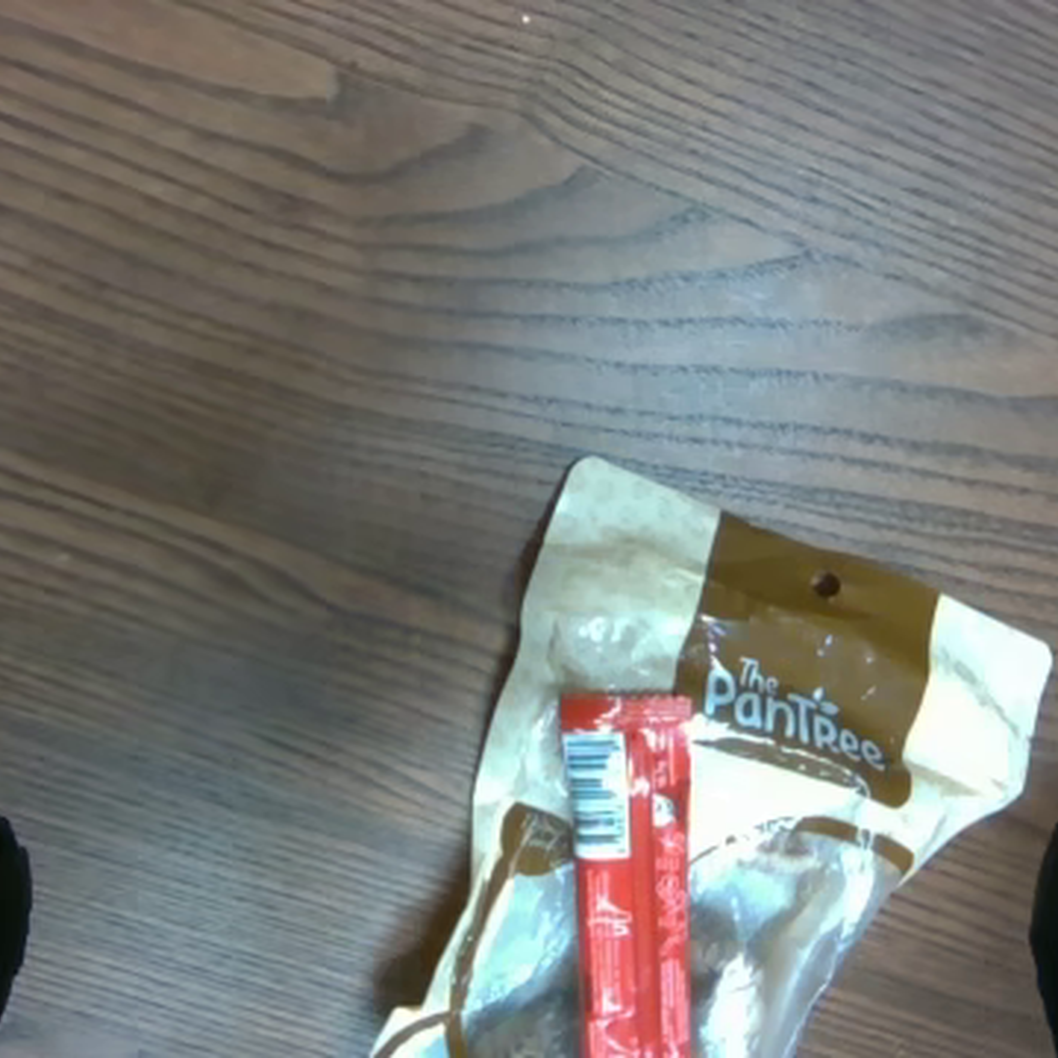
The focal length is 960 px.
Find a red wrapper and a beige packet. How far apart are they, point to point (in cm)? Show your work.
Red wrapper: pixel (621, 730), depth: about 24.4 cm
Beige packet: pixel (862, 689), depth: about 25.8 cm
Offset in the image plane: about 6.7 cm
Depth offset = 25.8 - 24.4 = 1.4 cm
Total distance = sqrt(offset in the image plane^2 + depth offset^2) = sqrt(6.7^2 + 1.4^2) = 6.8 cm
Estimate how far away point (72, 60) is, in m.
0.240
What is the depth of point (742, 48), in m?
0.249
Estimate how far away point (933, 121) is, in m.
0.255
